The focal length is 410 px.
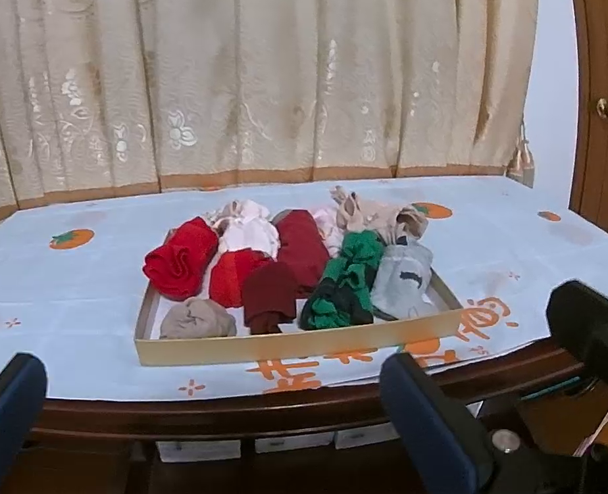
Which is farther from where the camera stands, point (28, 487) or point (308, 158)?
point (308, 158)

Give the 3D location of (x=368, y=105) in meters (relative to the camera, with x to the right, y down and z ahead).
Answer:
(0.143, -0.287, 0.792)

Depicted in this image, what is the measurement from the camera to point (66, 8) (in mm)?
573

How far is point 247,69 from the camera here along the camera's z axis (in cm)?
71.2

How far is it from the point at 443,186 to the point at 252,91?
0.443 meters

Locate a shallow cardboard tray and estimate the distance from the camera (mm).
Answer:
(287,345), 343 mm

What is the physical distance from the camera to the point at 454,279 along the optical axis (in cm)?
47.6

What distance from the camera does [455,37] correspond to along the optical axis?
73.2 cm

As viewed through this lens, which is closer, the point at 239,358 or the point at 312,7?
the point at 239,358

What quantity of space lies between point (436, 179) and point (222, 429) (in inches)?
29.01

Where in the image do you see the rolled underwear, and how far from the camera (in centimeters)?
[271, 270], 39.3 centimeters

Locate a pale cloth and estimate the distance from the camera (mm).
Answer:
(64, 291), 434 mm

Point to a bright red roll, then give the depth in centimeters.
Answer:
[173,260], 40.5 centimeters

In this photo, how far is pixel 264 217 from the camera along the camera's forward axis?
0.505m

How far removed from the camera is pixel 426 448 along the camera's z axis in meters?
0.088

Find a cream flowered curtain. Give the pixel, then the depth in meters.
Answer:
(156,22), 0.632 meters

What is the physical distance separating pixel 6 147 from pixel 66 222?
25.1 centimetres

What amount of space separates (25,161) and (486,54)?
1.059m

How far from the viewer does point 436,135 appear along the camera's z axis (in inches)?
33.20

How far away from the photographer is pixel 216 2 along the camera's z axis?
65.5 cm

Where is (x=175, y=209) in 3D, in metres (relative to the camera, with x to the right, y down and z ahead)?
(-0.235, -0.069, 0.710)

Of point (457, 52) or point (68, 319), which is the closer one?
point (68, 319)
